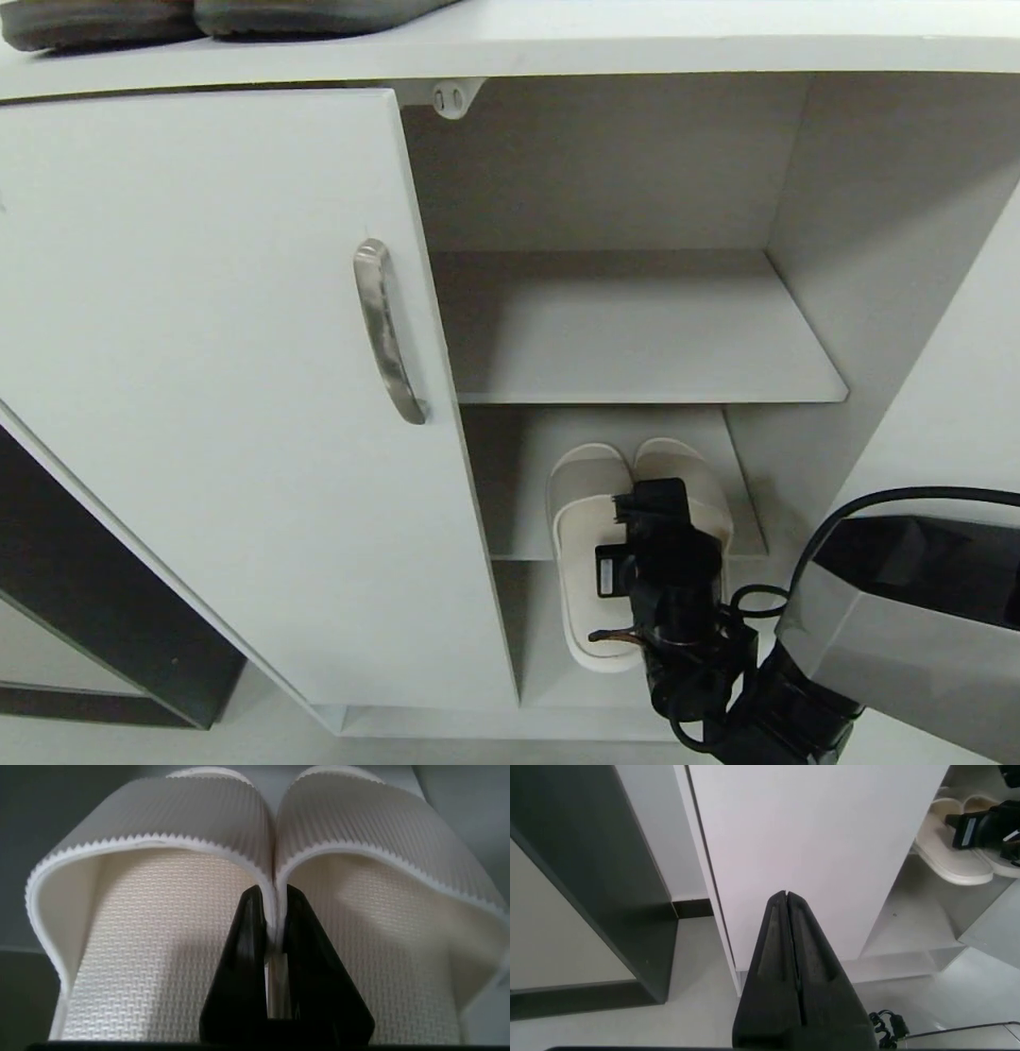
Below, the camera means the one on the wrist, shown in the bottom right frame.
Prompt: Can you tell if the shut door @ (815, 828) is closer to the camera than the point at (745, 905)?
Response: yes

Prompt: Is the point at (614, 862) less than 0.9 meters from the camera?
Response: yes

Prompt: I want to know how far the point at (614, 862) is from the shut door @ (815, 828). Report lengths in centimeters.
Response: 33.8 centimeters

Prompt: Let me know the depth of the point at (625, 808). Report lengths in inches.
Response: 19.3 inches

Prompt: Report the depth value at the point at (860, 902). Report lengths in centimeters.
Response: 39.0 centimeters

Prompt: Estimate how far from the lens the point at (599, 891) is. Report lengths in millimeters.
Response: 387 millimeters

